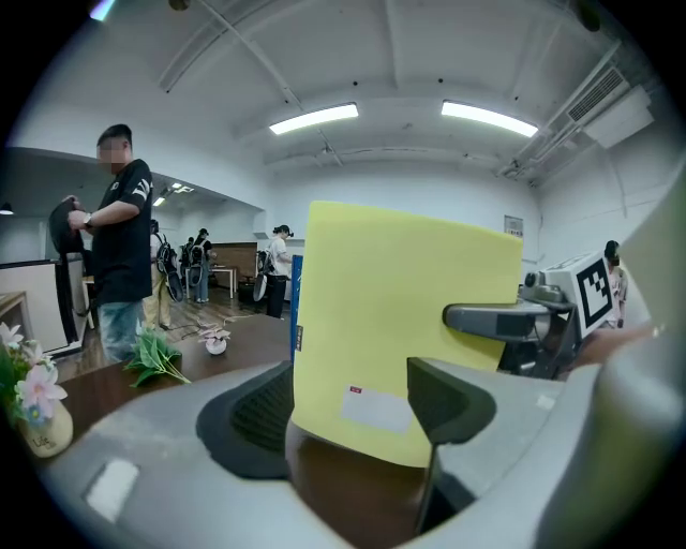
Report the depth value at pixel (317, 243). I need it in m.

approximately 0.2 meters

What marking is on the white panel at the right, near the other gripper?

It has a black-and-white square marker pattern, like a fiducial tag.

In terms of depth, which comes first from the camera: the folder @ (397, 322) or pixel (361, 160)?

the folder @ (397, 322)

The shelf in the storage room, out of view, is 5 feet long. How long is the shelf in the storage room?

The shelf in the storage room is 5 feet long.

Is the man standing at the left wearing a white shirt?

No

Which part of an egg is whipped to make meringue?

The egg white

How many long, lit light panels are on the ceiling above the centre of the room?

Two

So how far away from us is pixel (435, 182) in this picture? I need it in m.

approximately 2.4 meters

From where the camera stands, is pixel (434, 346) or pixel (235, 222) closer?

pixel (434, 346)

